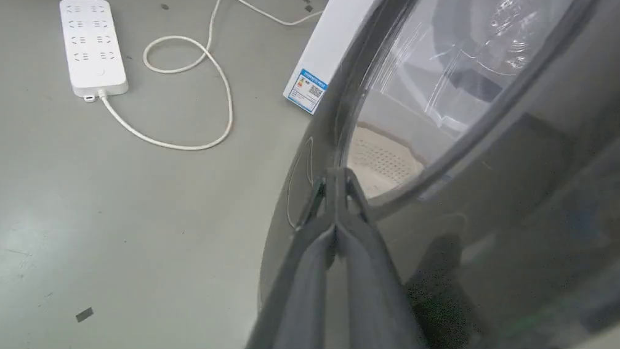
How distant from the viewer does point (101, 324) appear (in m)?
0.486

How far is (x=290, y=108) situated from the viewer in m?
0.770

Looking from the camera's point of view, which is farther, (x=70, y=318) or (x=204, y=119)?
(x=204, y=119)

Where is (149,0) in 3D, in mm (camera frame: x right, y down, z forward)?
(-402, -434, 759)

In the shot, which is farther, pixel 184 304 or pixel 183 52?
pixel 183 52

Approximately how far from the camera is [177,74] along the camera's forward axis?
27.59 inches

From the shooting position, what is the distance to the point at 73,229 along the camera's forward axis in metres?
0.524

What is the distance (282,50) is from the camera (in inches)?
33.17

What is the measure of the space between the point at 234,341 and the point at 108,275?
230 mm

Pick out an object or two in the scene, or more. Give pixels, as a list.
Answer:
- washing machine door (565,190)

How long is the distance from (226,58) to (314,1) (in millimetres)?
433

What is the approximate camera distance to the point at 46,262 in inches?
19.48

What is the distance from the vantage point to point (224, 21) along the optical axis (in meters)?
0.814

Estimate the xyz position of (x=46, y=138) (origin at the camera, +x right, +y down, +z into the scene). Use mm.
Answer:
(-468, -64, 563)

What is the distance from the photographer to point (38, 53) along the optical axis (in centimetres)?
61.5

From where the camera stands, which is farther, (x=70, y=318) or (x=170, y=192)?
(x=170, y=192)

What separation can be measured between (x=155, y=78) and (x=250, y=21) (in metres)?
0.324

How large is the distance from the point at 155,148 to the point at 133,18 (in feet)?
1.160
